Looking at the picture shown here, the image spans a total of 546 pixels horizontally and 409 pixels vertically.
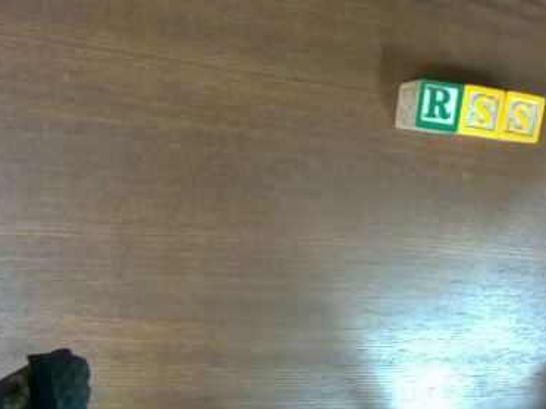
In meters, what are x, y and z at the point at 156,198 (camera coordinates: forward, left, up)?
(0.302, 0.071, 0.004)

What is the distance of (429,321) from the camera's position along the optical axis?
346 millimetres

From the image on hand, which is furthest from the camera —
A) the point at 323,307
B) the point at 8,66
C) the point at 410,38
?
the point at 323,307

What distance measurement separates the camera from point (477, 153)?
330 mm

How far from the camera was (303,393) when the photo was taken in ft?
1.115

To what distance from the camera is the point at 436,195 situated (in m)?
0.330

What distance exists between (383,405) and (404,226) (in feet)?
0.455

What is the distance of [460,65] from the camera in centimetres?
31.6

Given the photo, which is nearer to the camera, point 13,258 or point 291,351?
point 13,258

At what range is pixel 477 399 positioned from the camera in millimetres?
364

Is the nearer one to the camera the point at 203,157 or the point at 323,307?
the point at 203,157

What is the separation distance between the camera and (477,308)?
351 millimetres

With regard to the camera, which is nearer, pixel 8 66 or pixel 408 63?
pixel 8 66

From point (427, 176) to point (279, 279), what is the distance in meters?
0.126

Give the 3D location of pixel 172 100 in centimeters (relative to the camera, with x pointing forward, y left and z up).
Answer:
(29.4, 5.9, 6.2)

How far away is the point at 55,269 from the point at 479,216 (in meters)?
0.286

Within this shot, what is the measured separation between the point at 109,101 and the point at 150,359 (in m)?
0.165

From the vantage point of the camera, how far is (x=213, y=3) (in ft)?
0.944

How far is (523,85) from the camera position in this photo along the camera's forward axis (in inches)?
12.84

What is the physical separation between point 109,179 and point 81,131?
1.24 inches

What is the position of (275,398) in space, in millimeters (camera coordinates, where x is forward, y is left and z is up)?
(337, -2, -137)

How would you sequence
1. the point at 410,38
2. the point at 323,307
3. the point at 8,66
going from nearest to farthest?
the point at 8,66 → the point at 410,38 → the point at 323,307
